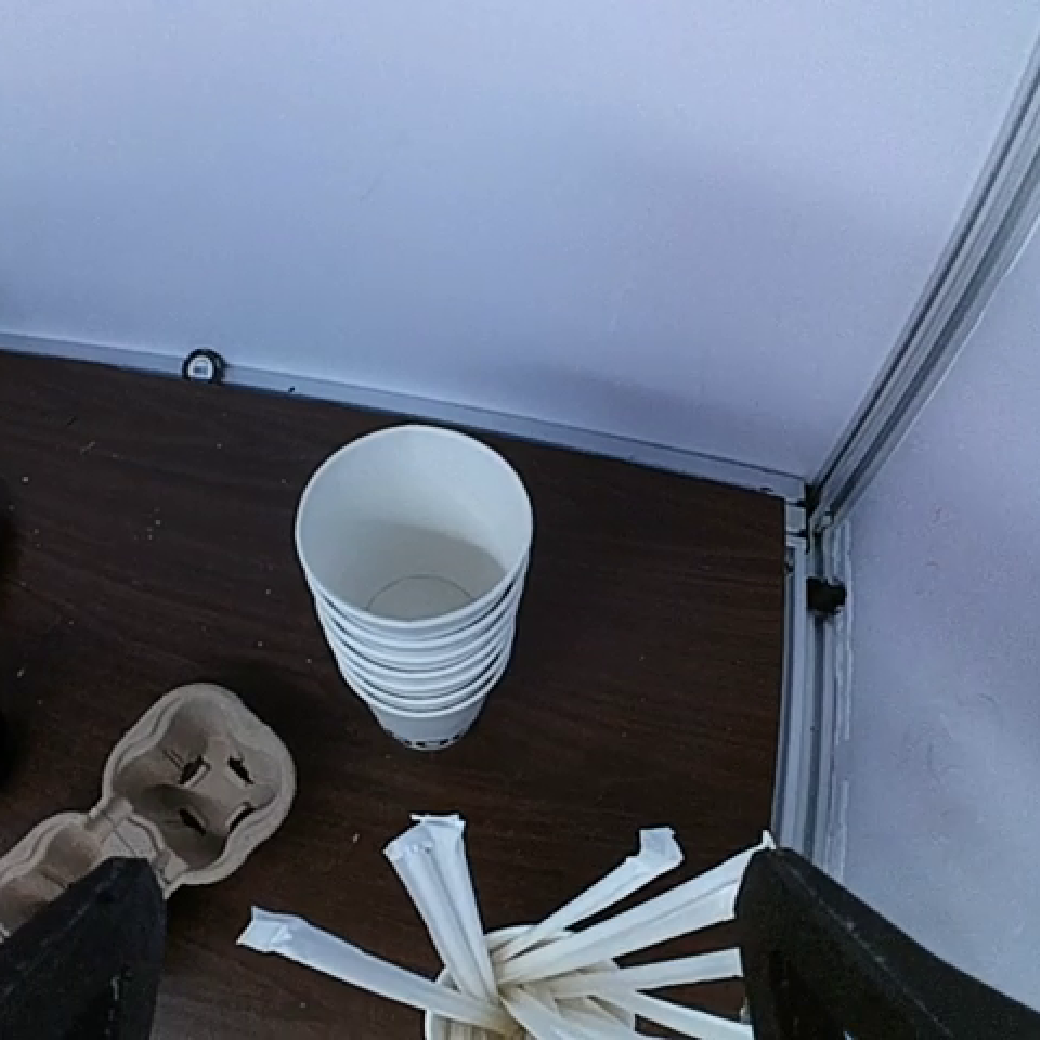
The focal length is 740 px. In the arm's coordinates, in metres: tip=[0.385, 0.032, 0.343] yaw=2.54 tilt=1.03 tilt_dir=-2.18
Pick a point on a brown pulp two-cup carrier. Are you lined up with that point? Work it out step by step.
Brown pulp two-cup carrier: at (150, 813)
Going straight down, the gripper lands at: (445, 949)
Error right in the picture ≈ -0.170 m
Error up in the picture ≈ 0.074 m
Picture right, in the arm's axes = (cos(yaw), sin(yaw)) = (cos(2.54), sin(2.54)) = (-0.824, 0.566)
Picture up, in the arm's axes = (-sin(yaw), cos(yaw)) = (-0.566, -0.824)
Move = error right × picture right + error up × picture up = -0.170 × (-0.824, 0.566) + 0.074 × (-0.566, -0.824) = (0.098, -0.157) m
Goal = tip + move = (0.385, 0.032) + (0.098, -0.157) = (0.483, -0.125) m
Length of the move = √(0.098² + (-0.157)²) = 0.185 m
Lined up (within 0.02 m)? 0.185 ≥ 0.02, so no
